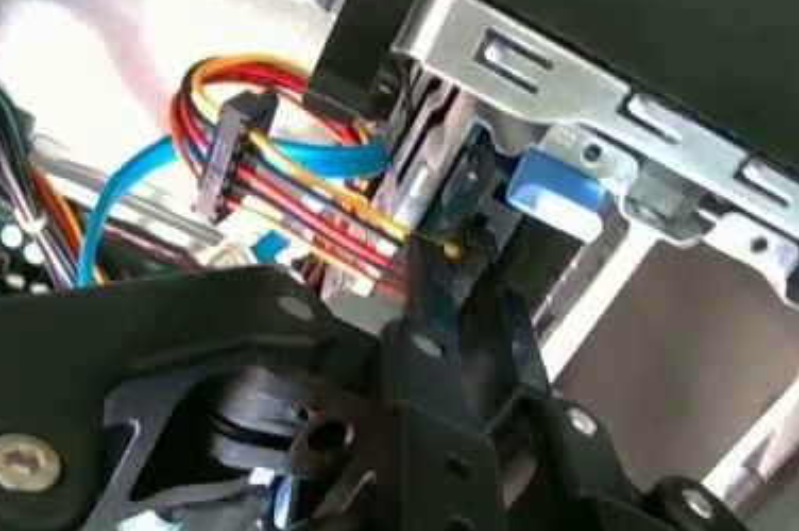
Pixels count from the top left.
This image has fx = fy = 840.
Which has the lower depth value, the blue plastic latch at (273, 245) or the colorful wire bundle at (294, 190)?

the colorful wire bundle

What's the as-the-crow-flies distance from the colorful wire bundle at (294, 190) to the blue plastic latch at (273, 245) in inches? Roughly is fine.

5 inches

